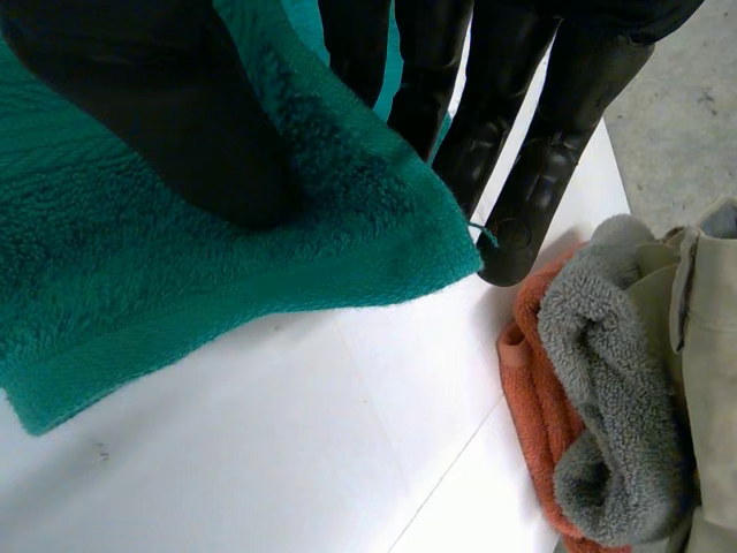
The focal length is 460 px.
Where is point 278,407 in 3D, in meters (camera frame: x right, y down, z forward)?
(-0.035, 0.055, 0.185)

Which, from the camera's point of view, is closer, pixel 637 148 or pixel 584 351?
pixel 584 351

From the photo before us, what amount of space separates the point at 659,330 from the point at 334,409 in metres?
0.16

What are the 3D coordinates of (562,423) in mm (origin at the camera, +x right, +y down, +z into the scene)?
(126, 96, 286)

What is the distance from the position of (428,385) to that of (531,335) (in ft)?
0.27

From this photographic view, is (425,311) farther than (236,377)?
Yes

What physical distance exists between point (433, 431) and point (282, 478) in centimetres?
9.8

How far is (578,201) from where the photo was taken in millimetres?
463

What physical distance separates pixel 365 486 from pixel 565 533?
183 millimetres

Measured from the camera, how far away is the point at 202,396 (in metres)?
0.16

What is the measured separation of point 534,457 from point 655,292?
140mm

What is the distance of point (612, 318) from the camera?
0.22m

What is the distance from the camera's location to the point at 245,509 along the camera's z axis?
16.8cm

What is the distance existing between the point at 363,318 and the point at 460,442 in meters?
0.10

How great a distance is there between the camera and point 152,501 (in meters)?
0.15

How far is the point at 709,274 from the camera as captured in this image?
7.27 inches

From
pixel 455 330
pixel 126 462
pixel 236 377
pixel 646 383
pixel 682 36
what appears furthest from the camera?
pixel 682 36

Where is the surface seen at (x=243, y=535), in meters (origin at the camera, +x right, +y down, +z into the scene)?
(-0.045, 0.097, 0.167)

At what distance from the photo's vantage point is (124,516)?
141 mm

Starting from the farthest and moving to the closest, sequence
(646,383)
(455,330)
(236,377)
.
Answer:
(455,330) → (646,383) → (236,377)

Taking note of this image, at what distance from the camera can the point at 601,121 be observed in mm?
582

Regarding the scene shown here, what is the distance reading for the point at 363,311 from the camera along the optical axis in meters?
0.23

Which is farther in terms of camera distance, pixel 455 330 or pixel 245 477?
pixel 455 330
